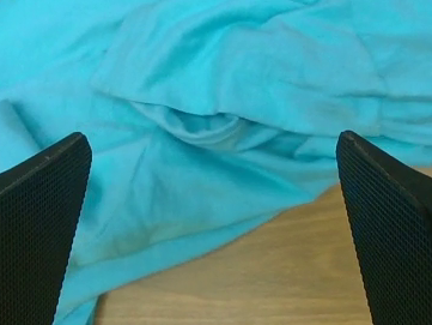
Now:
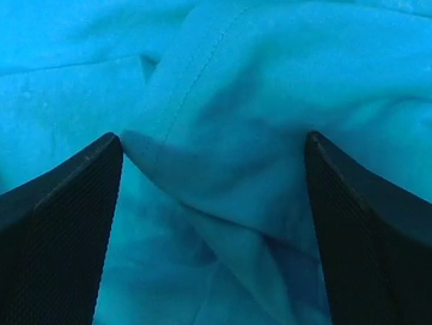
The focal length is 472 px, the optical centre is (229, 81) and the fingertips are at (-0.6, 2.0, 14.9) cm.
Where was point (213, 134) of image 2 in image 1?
[142, 65]
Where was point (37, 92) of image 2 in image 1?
[52, 81]
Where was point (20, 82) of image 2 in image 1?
[43, 78]
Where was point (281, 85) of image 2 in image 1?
[167, 34]
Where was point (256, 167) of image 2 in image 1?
[160, 76]
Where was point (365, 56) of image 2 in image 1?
[203, 8]
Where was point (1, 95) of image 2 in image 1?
[34, 86]
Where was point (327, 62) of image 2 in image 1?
[187, 16]
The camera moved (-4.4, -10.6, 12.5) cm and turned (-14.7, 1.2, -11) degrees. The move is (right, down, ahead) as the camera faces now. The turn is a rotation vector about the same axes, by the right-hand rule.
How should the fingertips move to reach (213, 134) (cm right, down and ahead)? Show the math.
In image 1: (142, 65)
Lens distortion: small
Corrected for the turn = (142, 65) rotated by (14.7, -1.2, 11) degrees = (144, -78)
Parallax in y = -78 − 134 = -212 px
Pixels from centre = -78 − 81 = -159 px
Depth = (focal length × move down − pixels from centre × move ahead) ÷ parallax = (472 × (-10.6) − (-159) × 12.5) ÷ (-212) = (-5003.2 − (-1987.5)) ÷ (-212) = -3015.7 ÷ (-212) = 14.2 cm
Right of the camera = (x − centre x) × depth ÷ focal length = (213 − 229) × 14.2 ÷ 472 = -0.5 cm
Down from the camera = (y − centre y) × depth ÷ focal length = (134 − 81) × 14.2 ÷ 472 = 1.6 cm
From the fingertips = (right, down, depth) − fingertips = (-0.5, 1.6, 14.2) − (-0.6, 2.0, 14.9) = (0.1, -0.4, -0.7) cm
Is that point where the fingertips would close? yes
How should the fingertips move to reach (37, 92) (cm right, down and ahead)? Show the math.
In image 1: (52, 81)
Lens distortion: small
Corrected for the turn = (52, 81) rotated by (14.7, -1.2, 11) degrees = (48, -80)
Parallax in y = -80 − 92 = -172 px
Pixels from centre = -80 − 81 = -161 px
Depth = (focal length × move down − pixels from centre × move ahead) ÷ parallax = (472 × (-10.6) − (-161) × 12.5) ÷ (-172) = (-5003.2 − (-2012.5)) ÷ (-172) = -2990.7 ÷ (-172) = 17.4 cm
Right of the camera = (x − centre x) × depth ÷ focal length = (37 − 229) × 17.4 ÷ 472 = -7.1 cm
Down from the camera = (y − centre y) × depth ÷ focal length = (92 − 81) × 17.4 ÷ 472 = 0.4 cm
From the fingertips = (right, down, depth) − fingertips = (-7.1, 0.4, 17.4) − (-0.6, 2.0, 14.9) = (-6.5, -1.6, 2.5) cm
Is that point where the fingertips would close? no
